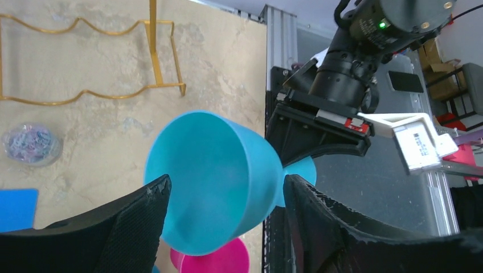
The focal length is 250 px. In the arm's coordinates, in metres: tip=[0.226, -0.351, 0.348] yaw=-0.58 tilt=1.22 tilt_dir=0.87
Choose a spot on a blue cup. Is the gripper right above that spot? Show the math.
Blue cup: at (219, 160)
Where the gripper would land: (232, 180)
Error right in the image ≈ -0.003 m
Error up in the image ≈ 0.019 m
Image right, in the arm's axes = (cos(yaw), sin(yaw)) = (cos(-0.58), sin(-0.58)) = (0.836, -0.548)
Image up, in the arm's axes = (-sin(yaw), cos(yaw)) = (0.548, 0.836)
Move = error right × image right + error up × image up = -0.003 × (0.836, -0.548) + 0.019 × (0.548, 0.836) = (0.008, 0.018) m
Target = tip + move = (0.226, -0.351) + (0.008, 0.018) = (0.234, -0.333) m
Length of the move = √(0.008² + 0.018²) = 0.01970 m
Lined up (within 0.02 m)? 0.01970 < 0.02, so yes
